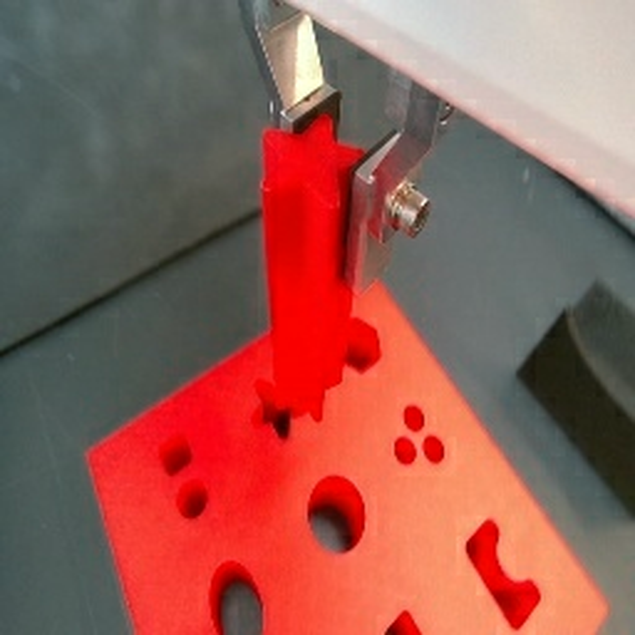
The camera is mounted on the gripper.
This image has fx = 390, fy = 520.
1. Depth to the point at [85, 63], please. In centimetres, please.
31.8
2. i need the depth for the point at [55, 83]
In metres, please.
0.311
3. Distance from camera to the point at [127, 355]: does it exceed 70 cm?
No.
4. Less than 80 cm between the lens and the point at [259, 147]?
Yes.
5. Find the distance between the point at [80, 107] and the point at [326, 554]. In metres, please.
0.324
